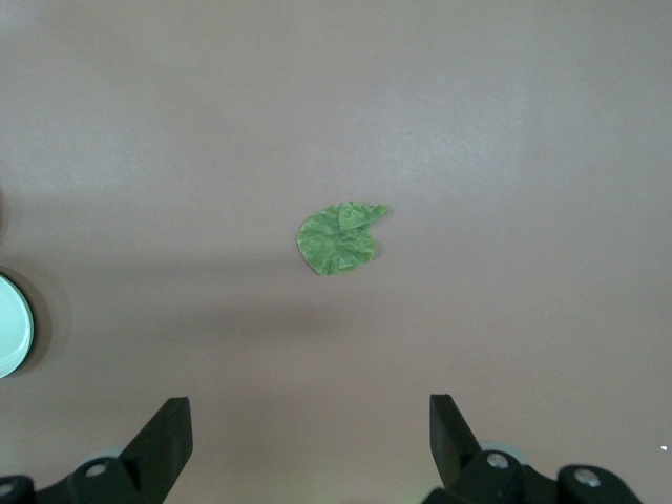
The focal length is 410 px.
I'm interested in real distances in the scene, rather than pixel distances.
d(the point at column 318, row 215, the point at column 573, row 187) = 37.3 centimeters
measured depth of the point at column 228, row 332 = 65.3 centimeters
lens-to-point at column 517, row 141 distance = 57.9 centimeters
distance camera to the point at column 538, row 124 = 57.4 centimeters
